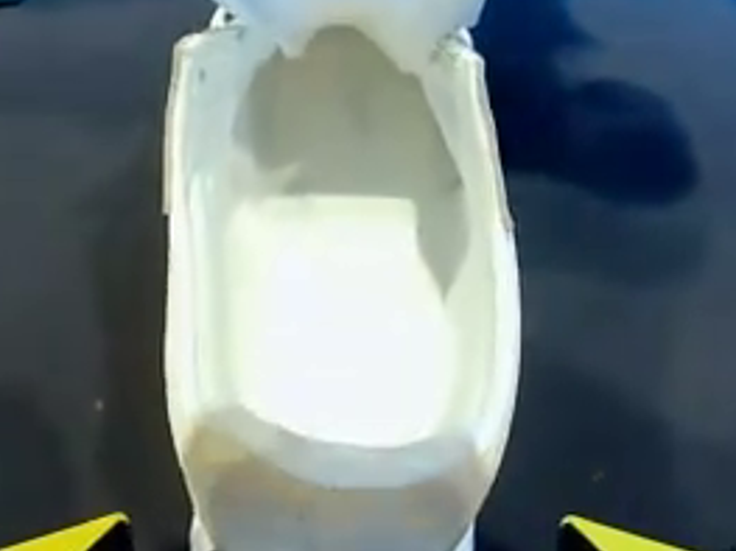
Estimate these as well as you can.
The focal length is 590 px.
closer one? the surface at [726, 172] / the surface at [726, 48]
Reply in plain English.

The surface at [726, 172] is nearer the lens.

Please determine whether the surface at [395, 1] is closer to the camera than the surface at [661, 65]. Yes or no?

Yes

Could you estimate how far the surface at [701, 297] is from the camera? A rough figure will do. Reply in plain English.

Roughly 0.25 meters.

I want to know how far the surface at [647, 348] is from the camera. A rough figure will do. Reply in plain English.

The surface at [647, 348] sits about 0.23 meters away.

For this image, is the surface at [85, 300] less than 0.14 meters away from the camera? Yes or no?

No

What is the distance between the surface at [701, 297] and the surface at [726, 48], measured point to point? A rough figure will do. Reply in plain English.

Around 0.25 meters.

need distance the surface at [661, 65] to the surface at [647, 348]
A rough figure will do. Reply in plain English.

Close to 0.21 meters.

